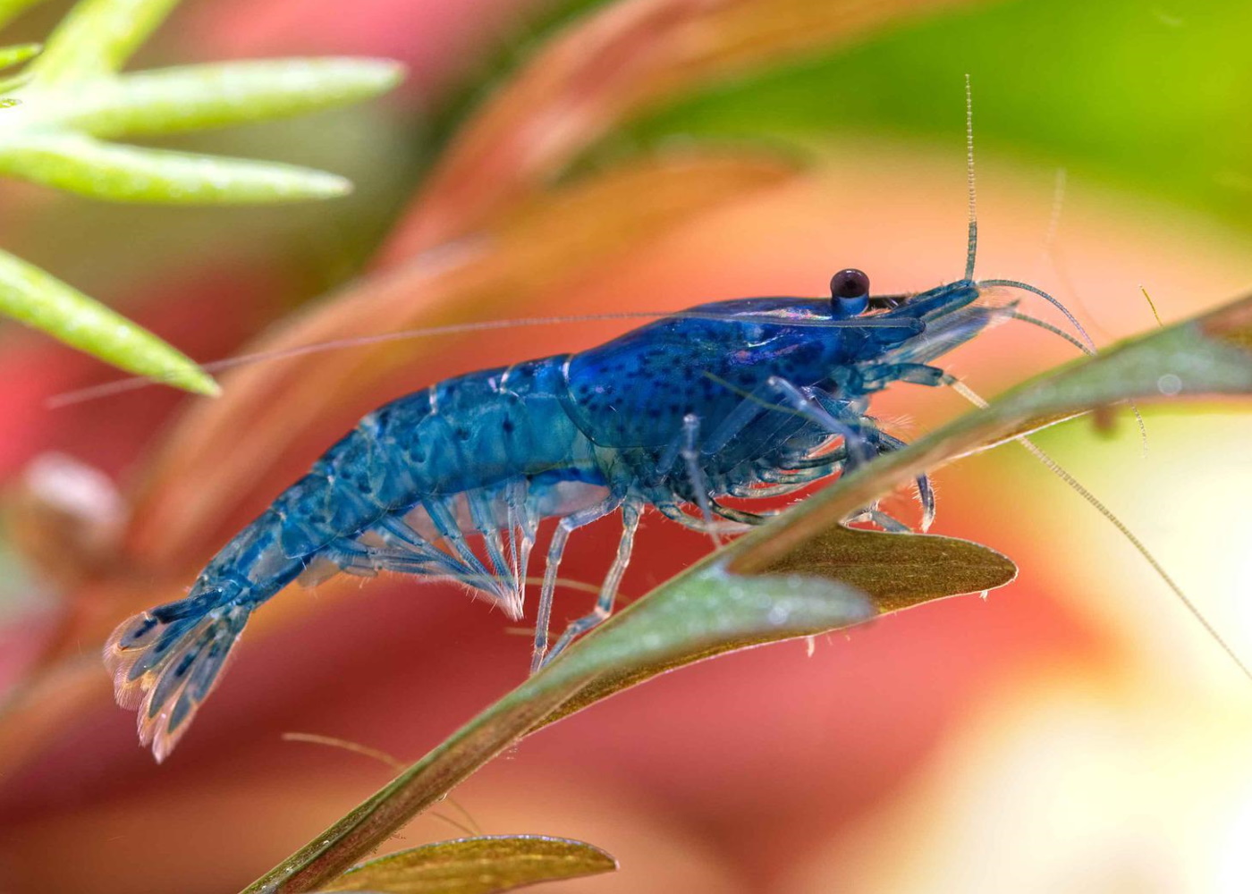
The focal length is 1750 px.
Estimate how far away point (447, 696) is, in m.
0.051
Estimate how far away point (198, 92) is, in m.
0.036
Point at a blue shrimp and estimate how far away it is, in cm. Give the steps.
Pixel: (570, 465)
Endpoints: (104, 653), (1036, 292)
Span in pixels = √((1036 - 104)² + (653 - 292)²) = 999 px
True span ≈ 2.4 cm
Depth = focal length × true span / span in pixels = 1750 × 2.4 / 999 = 4.2 cm
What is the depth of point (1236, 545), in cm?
5.2
